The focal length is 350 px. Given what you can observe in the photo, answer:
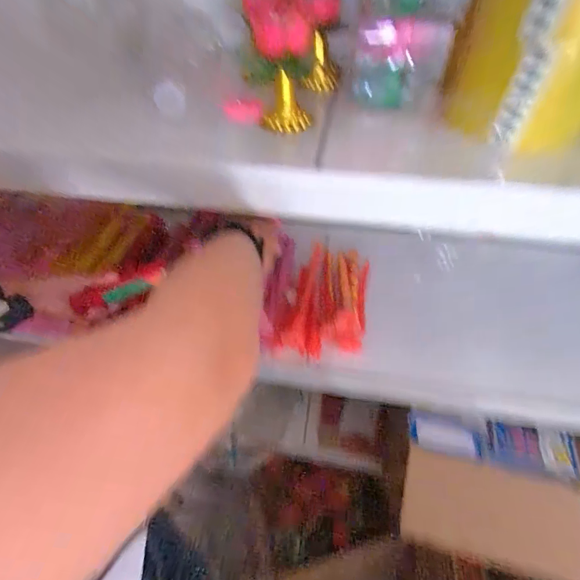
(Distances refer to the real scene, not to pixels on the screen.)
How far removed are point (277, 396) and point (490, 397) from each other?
51.8cm

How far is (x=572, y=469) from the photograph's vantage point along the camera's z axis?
58.6 centimetres

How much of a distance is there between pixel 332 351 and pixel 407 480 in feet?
0.93

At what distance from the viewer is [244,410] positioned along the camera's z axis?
91.0cm

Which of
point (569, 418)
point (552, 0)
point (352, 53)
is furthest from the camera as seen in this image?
point (569, 418)

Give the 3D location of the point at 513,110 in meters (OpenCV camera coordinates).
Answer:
(0.216, -0.174, 0.335)

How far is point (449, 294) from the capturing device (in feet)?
2.00

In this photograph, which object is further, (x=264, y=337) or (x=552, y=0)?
(x=264, y=337)

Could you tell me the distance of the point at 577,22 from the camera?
283mm

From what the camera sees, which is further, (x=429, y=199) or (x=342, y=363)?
(x=342, y=363)

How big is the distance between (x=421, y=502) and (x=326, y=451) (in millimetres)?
318

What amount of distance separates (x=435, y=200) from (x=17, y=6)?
18.72 inches

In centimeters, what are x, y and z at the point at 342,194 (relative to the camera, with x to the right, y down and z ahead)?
(4.7, -8.5, 30.8)

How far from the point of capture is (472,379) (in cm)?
55.8

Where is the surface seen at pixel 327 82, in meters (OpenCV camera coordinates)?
(0.052, -0.290, 0.486)

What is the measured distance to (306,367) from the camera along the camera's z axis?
60.9 cm

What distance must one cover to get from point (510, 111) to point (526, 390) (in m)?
0.41

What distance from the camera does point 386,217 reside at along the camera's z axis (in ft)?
1.12

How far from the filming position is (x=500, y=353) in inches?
22.44

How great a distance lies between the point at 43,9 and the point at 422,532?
895 millimetres

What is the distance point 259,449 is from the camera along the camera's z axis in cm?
89.3

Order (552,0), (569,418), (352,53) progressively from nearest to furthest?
(552,0) → (352,53) → (569,418)

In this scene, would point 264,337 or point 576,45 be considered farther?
point 264,337
